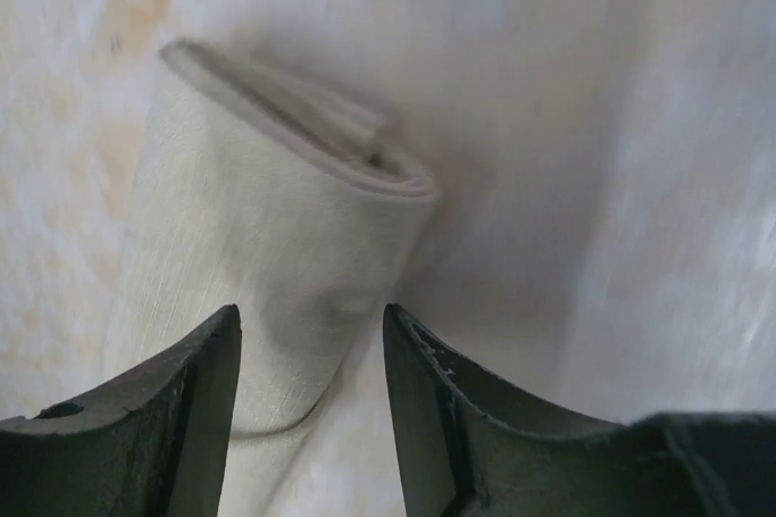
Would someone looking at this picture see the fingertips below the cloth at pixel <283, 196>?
Yes
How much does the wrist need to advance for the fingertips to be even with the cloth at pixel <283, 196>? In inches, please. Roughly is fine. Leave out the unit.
1
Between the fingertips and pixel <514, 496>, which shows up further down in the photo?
Pixel <514, 496>
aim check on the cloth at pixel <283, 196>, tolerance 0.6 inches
No
